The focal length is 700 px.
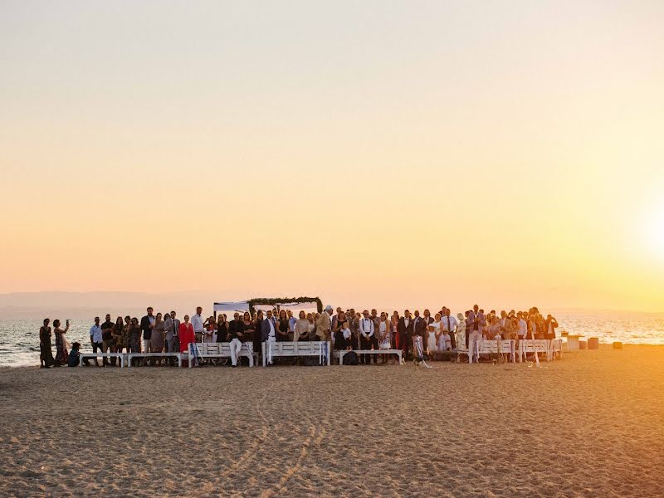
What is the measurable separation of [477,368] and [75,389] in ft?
36.0

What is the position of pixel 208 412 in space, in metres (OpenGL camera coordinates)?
(-2.03, -2.71, -11.55)

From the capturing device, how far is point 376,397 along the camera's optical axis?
43.3 ft

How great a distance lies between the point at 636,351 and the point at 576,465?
24.8 meters

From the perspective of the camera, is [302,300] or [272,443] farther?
[302,300]

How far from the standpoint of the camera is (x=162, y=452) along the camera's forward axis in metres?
8.45

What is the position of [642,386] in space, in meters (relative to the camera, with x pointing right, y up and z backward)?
(6.72, -2.98, -15.33)

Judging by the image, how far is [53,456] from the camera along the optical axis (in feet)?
27.0

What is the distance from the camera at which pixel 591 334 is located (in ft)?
235

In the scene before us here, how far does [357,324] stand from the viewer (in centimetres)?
2338

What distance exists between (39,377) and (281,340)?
7.61m

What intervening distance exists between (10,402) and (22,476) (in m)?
6.81

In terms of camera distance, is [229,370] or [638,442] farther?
[229,370]

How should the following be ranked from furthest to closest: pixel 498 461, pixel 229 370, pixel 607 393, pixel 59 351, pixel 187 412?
pixel 59 351 → pixel 229 370 → pixel 607 393 → pixel 187 412 → pixel 498 461

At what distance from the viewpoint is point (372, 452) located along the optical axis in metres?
8.35

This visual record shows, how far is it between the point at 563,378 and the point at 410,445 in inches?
380

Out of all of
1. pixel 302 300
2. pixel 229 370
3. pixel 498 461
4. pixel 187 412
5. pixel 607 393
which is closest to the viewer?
pixel 498 461

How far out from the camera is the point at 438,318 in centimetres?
2461

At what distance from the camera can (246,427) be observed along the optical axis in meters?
10.1

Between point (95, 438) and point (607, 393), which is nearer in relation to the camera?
point (95, 438)

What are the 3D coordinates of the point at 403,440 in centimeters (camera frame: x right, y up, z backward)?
(92, -246, -903)

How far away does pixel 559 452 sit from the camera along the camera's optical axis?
8.28 meters

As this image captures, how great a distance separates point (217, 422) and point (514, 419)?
4.50 meters
